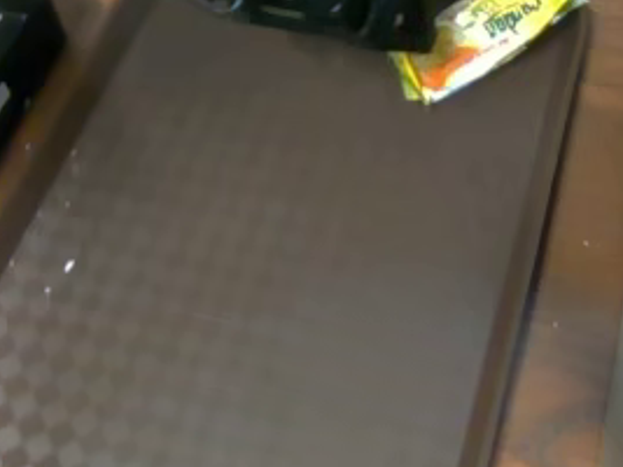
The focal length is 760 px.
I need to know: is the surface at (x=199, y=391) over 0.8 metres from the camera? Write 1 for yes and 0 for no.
0
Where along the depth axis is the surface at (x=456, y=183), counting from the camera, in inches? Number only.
16.9
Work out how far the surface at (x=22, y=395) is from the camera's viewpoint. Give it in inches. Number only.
16.4
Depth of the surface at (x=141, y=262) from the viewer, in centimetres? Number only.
44.1
